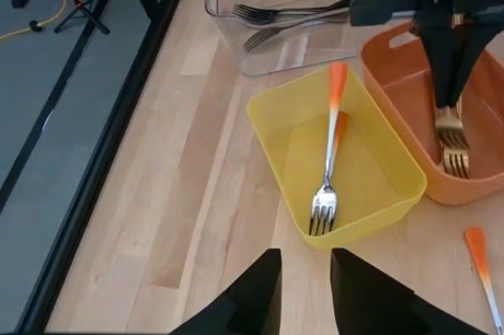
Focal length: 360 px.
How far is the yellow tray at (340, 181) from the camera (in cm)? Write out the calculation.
Actual size ≈ 14.3 cm
Opposite edges: (276, 181), (392, 129)
Apparent size = √((392 − 276)² + (181 − 129)²) = 127 px
Distance from the camera = focal length × actual size / apparent size = 360 × 14.3 / 127 = 40.5 cm
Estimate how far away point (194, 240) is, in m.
0.410
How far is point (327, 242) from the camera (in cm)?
34.6
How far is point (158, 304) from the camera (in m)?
0.385
